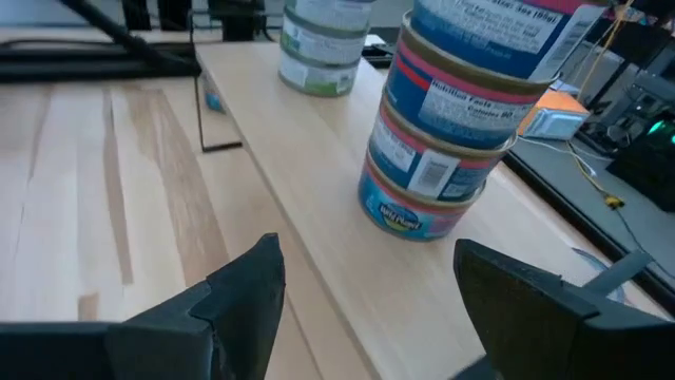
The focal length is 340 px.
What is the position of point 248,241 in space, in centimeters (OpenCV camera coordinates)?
(-10.5, 5.4, 38.3)

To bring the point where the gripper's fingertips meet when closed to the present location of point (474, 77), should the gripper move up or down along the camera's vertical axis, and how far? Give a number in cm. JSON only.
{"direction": "up", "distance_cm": 7.0}

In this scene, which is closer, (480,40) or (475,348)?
(480,40)

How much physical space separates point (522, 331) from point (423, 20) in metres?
0.140

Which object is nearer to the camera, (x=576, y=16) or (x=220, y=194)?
(x=576, y=16)

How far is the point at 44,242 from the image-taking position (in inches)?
13.04

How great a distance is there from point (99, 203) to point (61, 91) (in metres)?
0.245

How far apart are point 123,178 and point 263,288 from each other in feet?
1.343

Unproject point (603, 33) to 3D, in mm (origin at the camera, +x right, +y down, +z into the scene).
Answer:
(2114, -1289, 2747)

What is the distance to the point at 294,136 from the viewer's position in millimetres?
295

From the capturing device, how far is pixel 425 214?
217mm

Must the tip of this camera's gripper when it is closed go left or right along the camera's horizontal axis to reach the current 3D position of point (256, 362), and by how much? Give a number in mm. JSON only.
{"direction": "left", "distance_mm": 30}

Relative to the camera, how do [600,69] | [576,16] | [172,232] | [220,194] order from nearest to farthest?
[576,16] < [172,232] < [220,194] < [600,69]

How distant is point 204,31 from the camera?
69.2 cm

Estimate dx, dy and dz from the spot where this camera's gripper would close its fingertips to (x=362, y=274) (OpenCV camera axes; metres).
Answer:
(0.002, 0.032, 0.102)

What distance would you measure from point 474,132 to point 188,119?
1.494 ft

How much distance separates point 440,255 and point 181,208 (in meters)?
0.299

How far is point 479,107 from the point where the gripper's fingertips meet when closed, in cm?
9.6

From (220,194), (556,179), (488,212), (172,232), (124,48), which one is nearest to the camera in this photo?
(488,212)

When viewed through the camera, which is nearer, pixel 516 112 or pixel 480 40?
pixel 480 40

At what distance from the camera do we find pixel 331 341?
0.323 metres

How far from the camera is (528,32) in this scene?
0.448ft

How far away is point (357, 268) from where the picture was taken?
21.4 cm

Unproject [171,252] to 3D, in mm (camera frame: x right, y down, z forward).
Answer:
(-177, 62, 353)

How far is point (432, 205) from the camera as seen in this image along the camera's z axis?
0.210m

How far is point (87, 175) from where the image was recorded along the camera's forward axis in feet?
1.306

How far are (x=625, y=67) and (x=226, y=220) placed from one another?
345.5 centimetres
